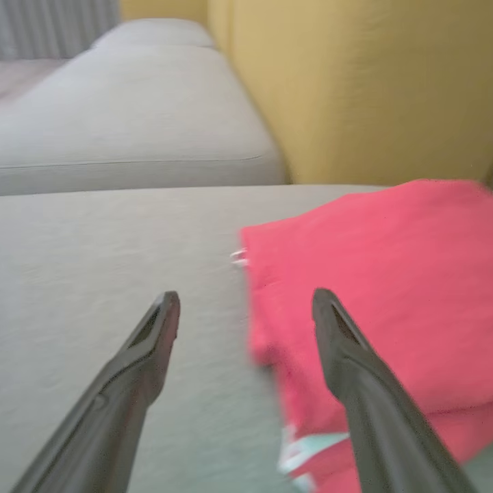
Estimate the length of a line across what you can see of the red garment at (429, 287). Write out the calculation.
Actual size ≈ 16.2 cm
Edges: (408, 182), (466, 460)
Size in the image = sqrt((466 - 408)^2 + (460 - 182)^2) = 284 px
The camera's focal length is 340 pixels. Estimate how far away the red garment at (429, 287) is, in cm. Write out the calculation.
Depth = focal length * actual size / size in the image = 340 * 16.2 / 284 = 19.4 cm
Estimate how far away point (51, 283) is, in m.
0.230
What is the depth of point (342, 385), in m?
0.084
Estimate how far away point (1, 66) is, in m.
2.651
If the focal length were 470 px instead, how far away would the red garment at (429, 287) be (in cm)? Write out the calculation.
Depth = focal length * actual size / size in the image = 470 * 16.2 / 284 = 26.8 cm
